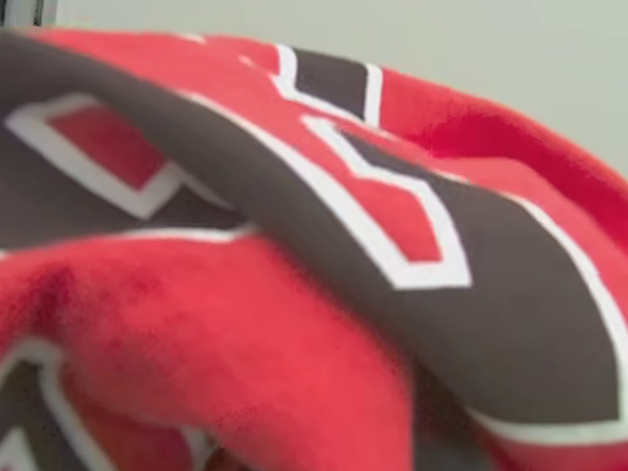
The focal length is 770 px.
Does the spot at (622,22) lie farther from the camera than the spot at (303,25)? Yes
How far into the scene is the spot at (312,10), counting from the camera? 28.8 inches
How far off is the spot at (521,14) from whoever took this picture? 32.3 inches
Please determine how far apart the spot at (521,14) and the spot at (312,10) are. 9.3 inches
